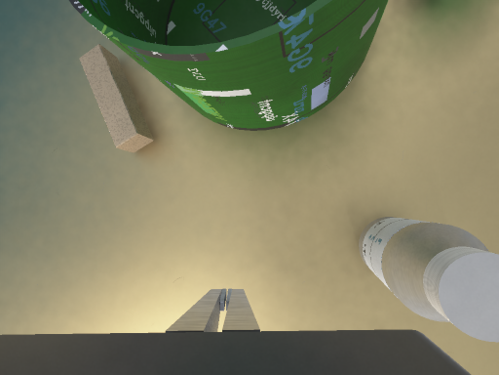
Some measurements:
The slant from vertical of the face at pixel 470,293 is 90 deg.
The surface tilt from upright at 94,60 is 90 deg.
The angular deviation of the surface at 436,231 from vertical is 24 deg.
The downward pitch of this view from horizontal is 76 deg.
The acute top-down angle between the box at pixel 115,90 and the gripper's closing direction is 63 deg.
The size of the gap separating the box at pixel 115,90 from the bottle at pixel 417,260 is 0.201m.
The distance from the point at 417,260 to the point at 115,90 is 0.257m.
